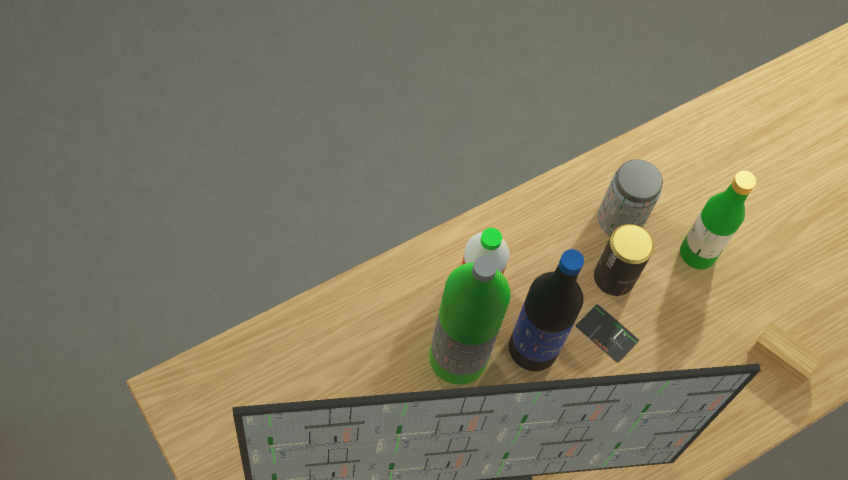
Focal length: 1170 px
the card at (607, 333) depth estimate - 179 cm
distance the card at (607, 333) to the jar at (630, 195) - 21 cm
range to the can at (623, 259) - 171 cm
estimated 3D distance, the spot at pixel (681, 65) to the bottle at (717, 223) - 140 cm
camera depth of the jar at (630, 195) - 175 cm
